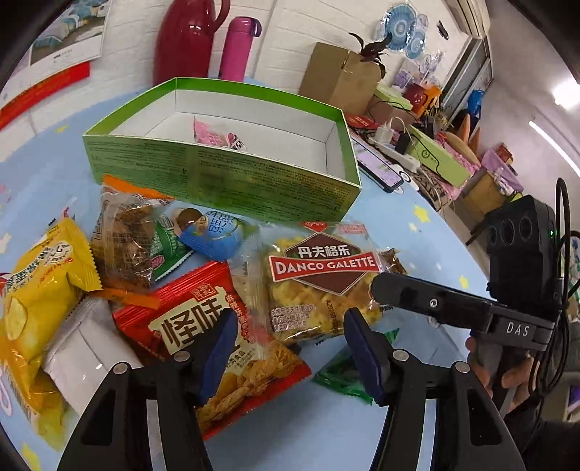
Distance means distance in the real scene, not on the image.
The distance separating point x=150, y=327 and point x=331, y=370 is roughly 5.0 inches.
The distance separating point x=218, y=339 and point x=119, y=246 is roughly 3.0 inches.
The distance separating point x=306, y=200 and point x=162, y=341 is roughly 5.9 inches.
The camera is separated from point x=331, y=370 by 5.9 inches.
The distance from the camera to point x=480, y=283 is 10.8 inches.
In this image, the depth of point x=218, y=339 is roughly 3.3 inches.
